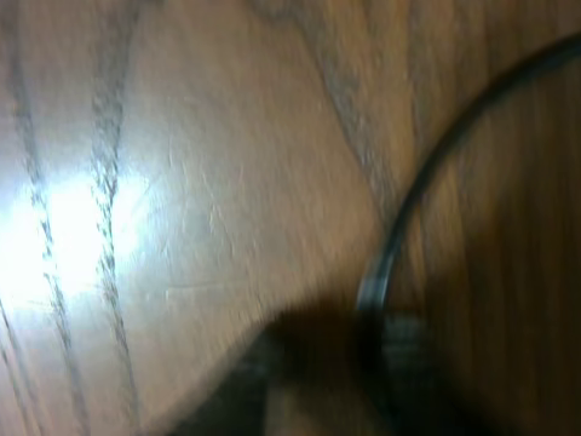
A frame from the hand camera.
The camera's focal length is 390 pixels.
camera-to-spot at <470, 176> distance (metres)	0.09
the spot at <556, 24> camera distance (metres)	0.09
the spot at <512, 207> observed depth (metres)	0.09
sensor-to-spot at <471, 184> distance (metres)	0.09
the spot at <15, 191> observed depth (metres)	0.10
